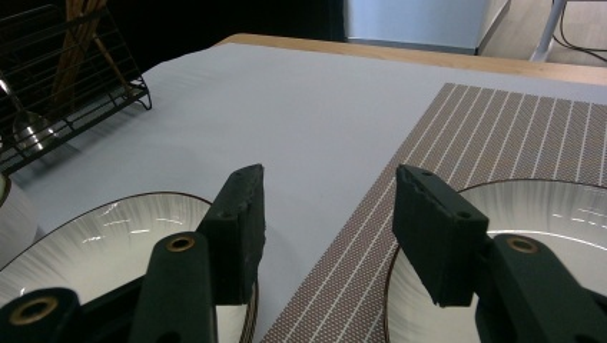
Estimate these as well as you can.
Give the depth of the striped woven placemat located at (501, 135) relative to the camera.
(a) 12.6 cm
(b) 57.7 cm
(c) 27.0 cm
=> c
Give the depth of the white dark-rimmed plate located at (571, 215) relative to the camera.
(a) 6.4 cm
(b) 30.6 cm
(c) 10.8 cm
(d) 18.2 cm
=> d
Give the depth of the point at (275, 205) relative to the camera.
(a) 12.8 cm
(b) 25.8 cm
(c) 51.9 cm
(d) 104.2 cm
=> b
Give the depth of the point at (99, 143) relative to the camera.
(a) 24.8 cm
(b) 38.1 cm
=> b
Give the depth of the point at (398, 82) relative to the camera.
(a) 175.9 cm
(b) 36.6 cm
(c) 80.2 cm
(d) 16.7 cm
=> b
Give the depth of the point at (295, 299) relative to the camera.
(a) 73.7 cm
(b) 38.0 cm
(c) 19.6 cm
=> c
